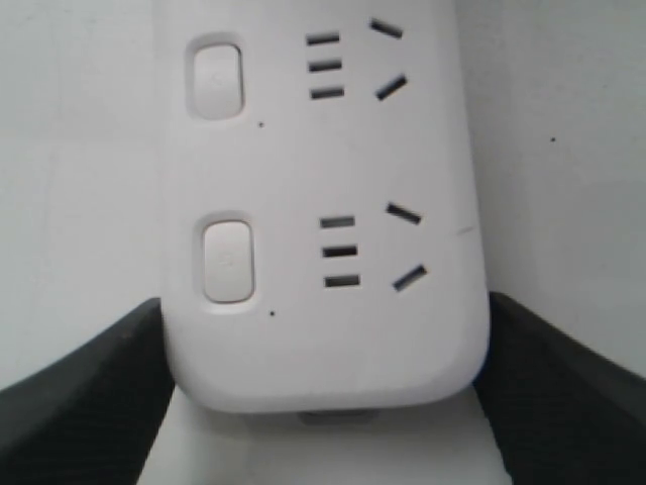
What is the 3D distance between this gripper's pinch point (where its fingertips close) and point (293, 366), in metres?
0.02

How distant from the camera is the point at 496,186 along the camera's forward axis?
13.2 cm

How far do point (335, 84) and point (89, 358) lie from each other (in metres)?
0.07

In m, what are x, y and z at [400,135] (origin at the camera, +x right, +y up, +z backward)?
(0.017, 0.018, -0.104)

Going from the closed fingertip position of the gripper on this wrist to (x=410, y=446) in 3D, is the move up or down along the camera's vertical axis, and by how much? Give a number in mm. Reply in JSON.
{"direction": "down", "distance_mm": 25}

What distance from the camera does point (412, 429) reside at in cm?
12.7

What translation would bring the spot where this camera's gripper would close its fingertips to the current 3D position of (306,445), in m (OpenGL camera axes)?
(-0.006, -0.026, -0.010)

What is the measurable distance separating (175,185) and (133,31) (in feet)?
0.22

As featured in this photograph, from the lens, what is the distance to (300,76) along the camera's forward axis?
4.29 inches

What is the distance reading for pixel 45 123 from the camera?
0.15 m

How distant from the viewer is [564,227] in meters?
0.13

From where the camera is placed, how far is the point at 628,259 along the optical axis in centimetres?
12.6

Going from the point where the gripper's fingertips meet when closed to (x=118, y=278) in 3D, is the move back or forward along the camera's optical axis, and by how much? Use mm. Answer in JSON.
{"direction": "forward", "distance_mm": 22}

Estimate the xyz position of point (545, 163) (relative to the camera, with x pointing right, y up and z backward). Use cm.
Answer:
(5.9, 1.5, -13.1)

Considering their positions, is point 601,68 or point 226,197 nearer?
point 226,197

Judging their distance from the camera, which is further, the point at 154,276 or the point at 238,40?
the point at 154,276

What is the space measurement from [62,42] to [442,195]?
125 mm

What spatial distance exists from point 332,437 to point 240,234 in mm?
61

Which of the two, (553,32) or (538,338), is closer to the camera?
(538,338)

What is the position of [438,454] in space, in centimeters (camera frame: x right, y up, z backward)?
(2.9, -5.9, -12.6)

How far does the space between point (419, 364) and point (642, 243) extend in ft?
0.23

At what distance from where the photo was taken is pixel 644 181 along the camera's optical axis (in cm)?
12.7

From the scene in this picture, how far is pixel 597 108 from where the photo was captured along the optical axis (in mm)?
131

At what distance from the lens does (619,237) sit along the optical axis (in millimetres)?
127

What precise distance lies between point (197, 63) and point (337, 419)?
0.09 meters
